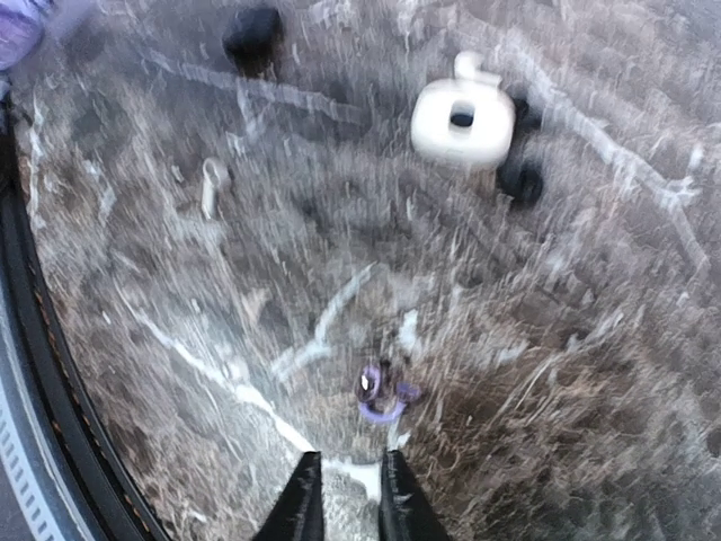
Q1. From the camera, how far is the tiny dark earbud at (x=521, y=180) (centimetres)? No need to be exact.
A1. 17cm

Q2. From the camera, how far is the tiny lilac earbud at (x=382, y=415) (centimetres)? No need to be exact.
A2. 16cm

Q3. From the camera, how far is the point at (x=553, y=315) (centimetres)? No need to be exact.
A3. 16cm

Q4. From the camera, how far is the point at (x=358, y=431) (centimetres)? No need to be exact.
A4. 16cm

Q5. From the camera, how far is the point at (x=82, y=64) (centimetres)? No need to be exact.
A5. 33cm

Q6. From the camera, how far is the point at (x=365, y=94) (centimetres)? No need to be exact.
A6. 22cm

